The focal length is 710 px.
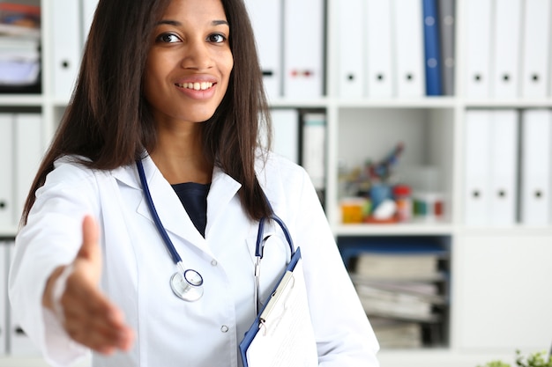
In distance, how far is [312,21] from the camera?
7.70 ft

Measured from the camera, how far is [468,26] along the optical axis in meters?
2.37

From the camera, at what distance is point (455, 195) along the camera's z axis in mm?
2420

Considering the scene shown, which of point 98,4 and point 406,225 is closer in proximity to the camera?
point 98,4

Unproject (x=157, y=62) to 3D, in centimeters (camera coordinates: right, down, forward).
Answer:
(-20, -20, 119)

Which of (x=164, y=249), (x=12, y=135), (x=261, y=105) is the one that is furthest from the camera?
(x=12, y=135)

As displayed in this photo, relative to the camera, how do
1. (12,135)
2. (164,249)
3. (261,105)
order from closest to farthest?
(164,249) < (261,105) < (12,135)

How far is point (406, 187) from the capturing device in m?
2.53

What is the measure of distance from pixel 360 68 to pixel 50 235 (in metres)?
1.65

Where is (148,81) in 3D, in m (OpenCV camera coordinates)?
(-0.22, -0.17, 1.21)

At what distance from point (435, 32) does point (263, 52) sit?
588 millimetres

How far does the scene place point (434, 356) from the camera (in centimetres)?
247

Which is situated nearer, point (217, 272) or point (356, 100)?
point (217, 272)

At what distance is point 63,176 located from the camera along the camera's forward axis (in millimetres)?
1104

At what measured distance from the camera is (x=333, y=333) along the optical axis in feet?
4.25

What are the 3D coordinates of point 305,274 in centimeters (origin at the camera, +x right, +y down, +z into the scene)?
(5, 16, 129)

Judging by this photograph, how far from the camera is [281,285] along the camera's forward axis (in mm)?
1142

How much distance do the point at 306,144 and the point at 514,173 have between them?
0.72 m

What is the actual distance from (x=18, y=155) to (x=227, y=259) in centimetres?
139

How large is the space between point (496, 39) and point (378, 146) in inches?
23.3

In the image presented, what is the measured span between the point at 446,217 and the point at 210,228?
149 cm

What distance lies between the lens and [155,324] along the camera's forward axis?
1132mm

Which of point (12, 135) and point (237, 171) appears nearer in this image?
point (237, 171)
